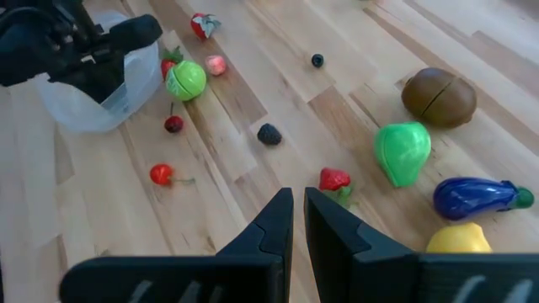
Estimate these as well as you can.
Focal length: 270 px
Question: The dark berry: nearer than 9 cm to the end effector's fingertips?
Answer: nope

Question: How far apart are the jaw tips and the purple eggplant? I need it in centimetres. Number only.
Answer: 20.1

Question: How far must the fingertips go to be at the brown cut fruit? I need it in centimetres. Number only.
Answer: 21.1

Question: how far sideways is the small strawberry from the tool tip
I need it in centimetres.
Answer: right by 4.7

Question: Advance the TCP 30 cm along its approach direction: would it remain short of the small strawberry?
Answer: nope

